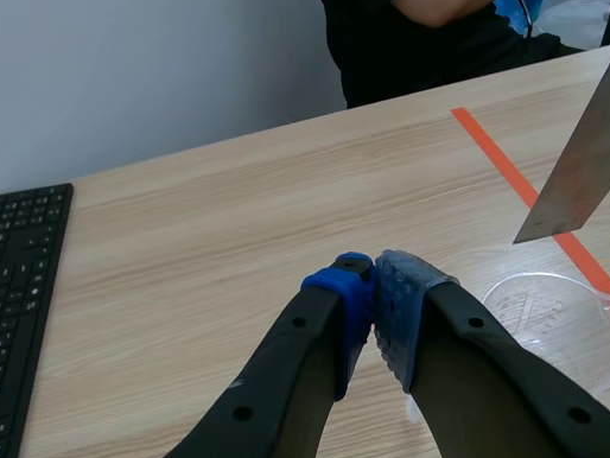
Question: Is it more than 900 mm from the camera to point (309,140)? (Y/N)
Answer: N

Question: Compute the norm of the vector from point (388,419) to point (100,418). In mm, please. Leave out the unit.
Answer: 242

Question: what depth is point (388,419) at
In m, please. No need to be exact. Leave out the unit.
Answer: 0.35

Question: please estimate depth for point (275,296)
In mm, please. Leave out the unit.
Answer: 455

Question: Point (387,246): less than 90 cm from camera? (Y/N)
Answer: Y

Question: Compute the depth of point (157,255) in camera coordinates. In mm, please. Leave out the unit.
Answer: 523

